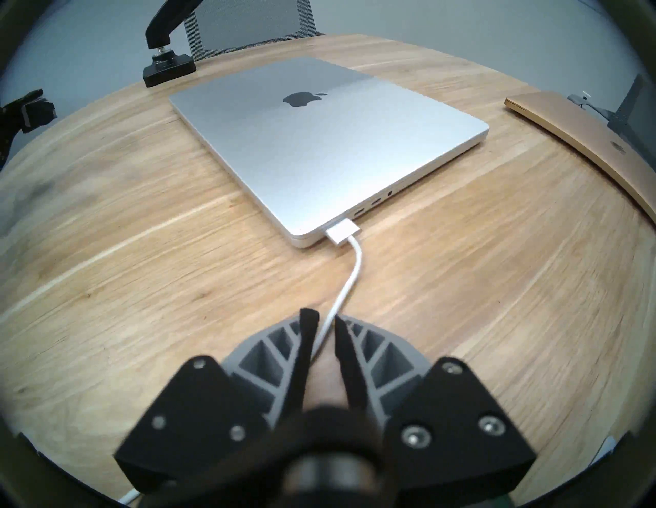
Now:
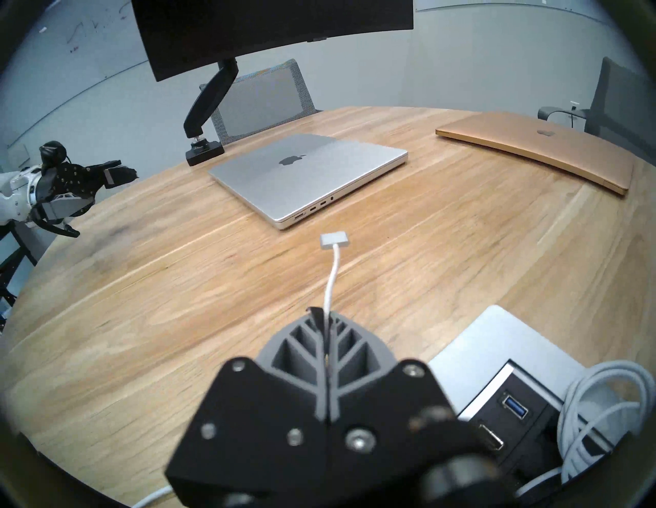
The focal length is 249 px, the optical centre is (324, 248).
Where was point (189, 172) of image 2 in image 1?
[144, 96]
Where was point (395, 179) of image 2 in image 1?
[474, 170]
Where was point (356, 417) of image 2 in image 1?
on the gripper
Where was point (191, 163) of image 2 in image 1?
[149, 83]
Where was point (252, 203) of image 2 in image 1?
[242, 179]
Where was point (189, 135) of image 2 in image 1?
[151, 46]
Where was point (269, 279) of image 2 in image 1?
hidden
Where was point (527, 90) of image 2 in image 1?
[541, 66]
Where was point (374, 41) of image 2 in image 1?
out of view
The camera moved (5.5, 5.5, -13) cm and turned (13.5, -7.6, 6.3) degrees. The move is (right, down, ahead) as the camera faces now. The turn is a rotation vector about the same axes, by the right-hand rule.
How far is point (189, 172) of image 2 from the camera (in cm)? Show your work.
Same point in image 1: (144, 96)
Lens distortion: too large to triangulate
Depth by eye ~ 57.0 cm
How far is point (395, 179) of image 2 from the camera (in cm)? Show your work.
Same point in image 1: (474, 170)
Lens distortion: too large to triangulate
Depth by eye ~ 32.1 cm
